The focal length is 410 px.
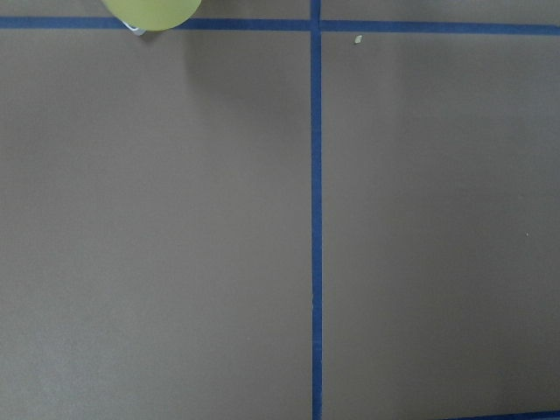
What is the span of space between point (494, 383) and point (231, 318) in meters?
0.285

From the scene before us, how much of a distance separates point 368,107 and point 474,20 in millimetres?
127

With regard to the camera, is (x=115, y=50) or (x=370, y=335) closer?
(x=115, y=50)

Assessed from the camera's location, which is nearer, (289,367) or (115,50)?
(115,50)

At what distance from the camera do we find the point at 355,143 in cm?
38.2

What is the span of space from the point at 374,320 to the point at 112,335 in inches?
9.99

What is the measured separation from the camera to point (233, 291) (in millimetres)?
391

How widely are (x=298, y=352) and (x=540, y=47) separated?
1.228ft

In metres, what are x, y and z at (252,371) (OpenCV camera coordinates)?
(-0.028, 0.157, 0.402)

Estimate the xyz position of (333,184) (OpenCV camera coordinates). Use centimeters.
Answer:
(5.0, -2.7, 38.5)

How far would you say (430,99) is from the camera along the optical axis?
0.383 meters

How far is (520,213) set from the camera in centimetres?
40.3

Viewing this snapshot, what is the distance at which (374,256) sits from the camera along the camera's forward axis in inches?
15.67

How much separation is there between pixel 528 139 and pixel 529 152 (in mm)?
13

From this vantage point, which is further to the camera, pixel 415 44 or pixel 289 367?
pixel 289 367

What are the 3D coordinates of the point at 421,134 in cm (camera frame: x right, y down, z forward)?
(13.4, -7.4, 38.6)

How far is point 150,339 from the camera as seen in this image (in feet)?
1.280

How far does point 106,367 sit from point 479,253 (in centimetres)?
38.1

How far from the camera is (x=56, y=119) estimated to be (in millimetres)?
357

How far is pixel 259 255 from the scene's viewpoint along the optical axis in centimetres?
38.8

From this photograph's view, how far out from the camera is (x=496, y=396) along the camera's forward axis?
428mm
